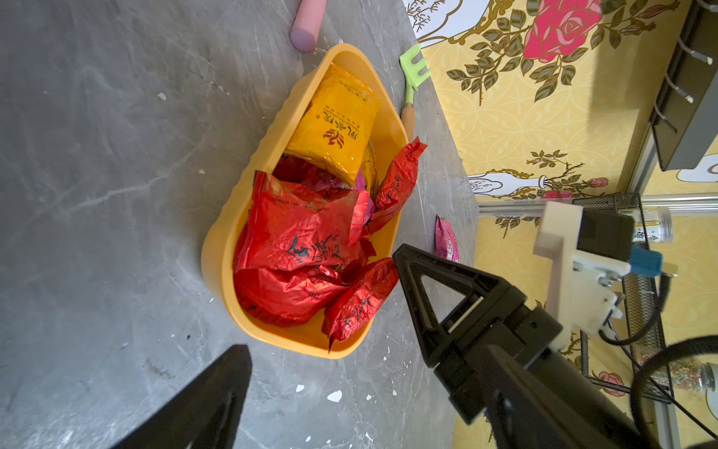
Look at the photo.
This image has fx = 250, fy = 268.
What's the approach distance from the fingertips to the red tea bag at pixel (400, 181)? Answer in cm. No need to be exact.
18 cm
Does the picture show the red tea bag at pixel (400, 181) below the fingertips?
no
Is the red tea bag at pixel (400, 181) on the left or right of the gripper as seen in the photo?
right
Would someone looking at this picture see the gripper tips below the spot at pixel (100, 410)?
no
